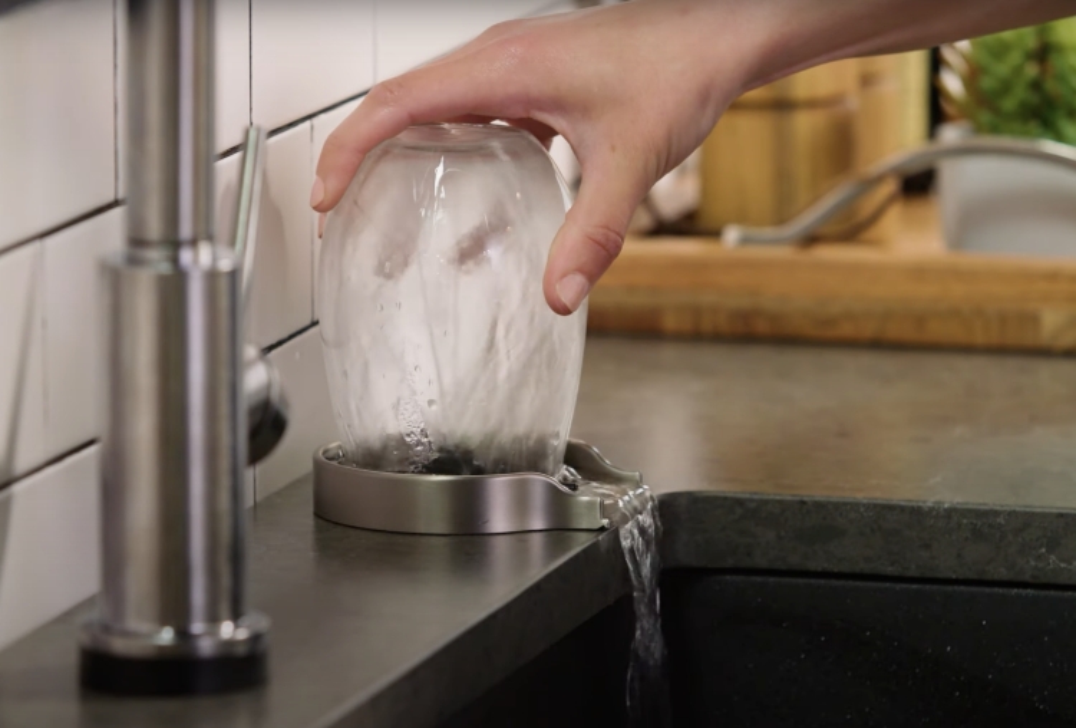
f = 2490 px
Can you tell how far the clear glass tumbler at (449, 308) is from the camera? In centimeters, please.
87.7
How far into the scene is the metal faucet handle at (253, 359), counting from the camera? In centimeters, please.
75.8
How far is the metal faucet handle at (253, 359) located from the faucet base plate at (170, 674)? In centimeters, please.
10.0
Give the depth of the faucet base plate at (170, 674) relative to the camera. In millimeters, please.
723
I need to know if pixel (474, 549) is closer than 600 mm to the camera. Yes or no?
no
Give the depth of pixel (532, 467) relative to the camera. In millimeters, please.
913
